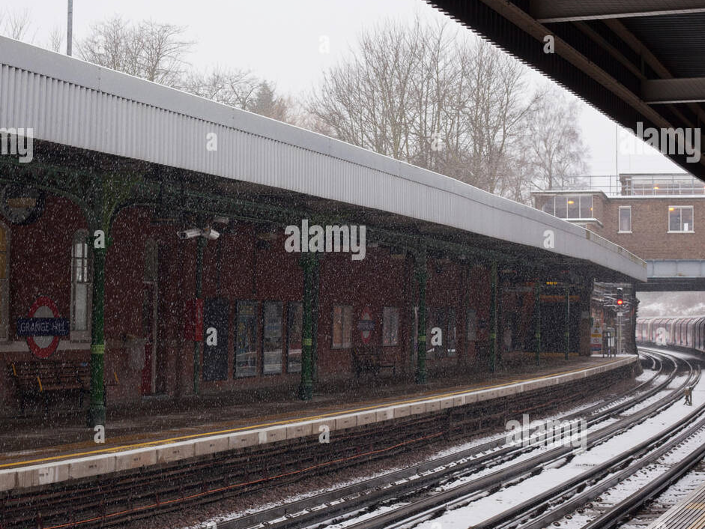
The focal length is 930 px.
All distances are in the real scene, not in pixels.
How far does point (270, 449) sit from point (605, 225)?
4279 centimetres

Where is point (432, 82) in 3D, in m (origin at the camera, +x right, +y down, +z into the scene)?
(3.53, -8.03, 41.37)

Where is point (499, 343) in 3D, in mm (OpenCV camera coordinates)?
(5040, 2717, 32227)

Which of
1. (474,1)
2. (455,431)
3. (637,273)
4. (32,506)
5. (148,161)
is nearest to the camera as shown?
(474,1)

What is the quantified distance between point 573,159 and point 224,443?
48183mm

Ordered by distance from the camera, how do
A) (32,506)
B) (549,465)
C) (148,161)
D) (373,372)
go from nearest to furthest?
(32,506)
(148,161)
(549,465)
(373,372)

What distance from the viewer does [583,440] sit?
18038 millimetres

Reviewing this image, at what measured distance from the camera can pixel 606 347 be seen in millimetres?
40928

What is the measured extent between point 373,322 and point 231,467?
1302cm

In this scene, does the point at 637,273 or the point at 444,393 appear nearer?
the point at 444,393

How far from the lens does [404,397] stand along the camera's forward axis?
17743 millimetres

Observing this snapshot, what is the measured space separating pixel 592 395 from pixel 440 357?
4.77m

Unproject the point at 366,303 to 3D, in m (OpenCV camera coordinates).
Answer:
(0.37, 1.00, 24.11)

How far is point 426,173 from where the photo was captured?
57.2 feet

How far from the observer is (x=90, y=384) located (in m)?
12.7

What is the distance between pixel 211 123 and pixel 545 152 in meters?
45.4

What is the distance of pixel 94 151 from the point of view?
10.0 meters

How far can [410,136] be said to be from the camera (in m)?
40.7

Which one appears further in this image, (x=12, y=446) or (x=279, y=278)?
(x=279, y=278)

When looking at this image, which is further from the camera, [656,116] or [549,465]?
[549,465]

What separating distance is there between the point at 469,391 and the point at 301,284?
4.43 metres

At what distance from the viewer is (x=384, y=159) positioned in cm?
1599

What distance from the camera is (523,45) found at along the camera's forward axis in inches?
301
